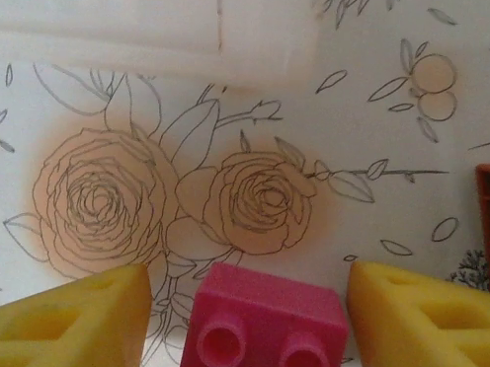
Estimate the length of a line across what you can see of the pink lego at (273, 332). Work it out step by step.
Real size ≈ 3.1 cm
Opposite edges: (192, 315), (345, 348)
Size in the image = √((345 − 192)² + (348 − 315)²) = 157 px
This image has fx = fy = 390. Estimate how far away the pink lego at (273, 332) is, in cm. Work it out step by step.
Depth = focal length × real size ÷ size in the image = 390 × 3.1 ÷ 157 = 7.7 cm
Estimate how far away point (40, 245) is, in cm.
10.3
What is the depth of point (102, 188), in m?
0.101
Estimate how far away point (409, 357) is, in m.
0.060
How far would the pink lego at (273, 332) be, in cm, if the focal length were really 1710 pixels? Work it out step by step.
Depth = focal length × real size ÷ size in the image = 1710 × 3.1 ÷ 157 = 33.8 cm
